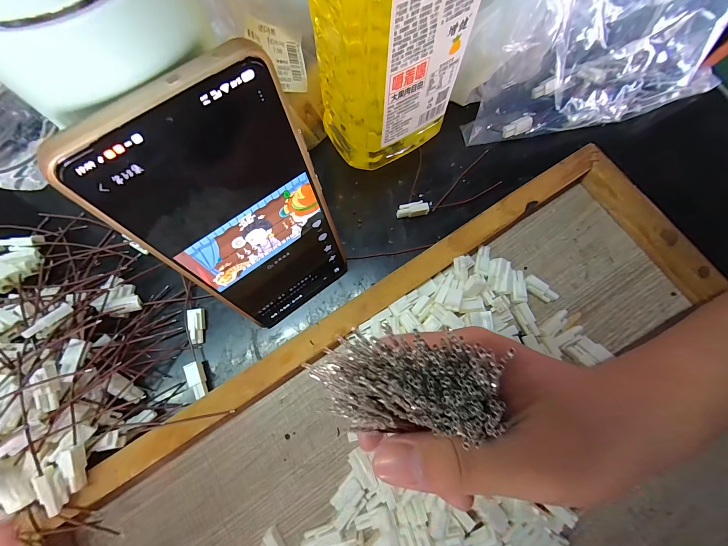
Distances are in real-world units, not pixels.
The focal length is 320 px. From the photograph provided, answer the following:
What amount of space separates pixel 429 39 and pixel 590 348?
23.0 cm

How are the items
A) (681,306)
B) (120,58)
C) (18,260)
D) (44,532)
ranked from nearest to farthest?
(120,58), (44,532), (18,260), (681,306)

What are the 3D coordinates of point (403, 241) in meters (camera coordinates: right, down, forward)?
(0.032, -0.026, 0.262)

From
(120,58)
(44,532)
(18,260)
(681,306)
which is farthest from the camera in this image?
(681,306)

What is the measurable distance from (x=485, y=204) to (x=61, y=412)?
13.00 inches

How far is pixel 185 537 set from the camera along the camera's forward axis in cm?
20.3

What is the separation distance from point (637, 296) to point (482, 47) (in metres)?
0.230

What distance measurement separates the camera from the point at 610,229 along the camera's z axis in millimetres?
271

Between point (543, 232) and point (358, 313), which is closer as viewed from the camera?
point (358, 313)

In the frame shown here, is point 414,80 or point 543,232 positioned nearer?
point 414,80

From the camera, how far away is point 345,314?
223mm

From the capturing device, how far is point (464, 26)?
184 millimetres

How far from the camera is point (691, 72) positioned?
0.924ft

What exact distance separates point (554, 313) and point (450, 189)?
5.10 inches

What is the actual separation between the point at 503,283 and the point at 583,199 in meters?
0.118

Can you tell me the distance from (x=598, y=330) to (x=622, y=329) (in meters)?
0.018

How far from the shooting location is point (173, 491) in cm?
21.1

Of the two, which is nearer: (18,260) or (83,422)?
(83,422)

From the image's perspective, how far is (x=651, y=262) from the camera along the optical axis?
263 mm

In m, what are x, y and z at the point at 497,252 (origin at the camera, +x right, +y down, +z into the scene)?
(0.108, -0.017, 0.259)

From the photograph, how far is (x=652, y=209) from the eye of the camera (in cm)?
25.7

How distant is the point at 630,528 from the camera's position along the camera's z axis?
210 mm

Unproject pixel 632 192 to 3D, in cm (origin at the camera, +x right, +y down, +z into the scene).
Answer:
(21.6, -6.5, 25.7)
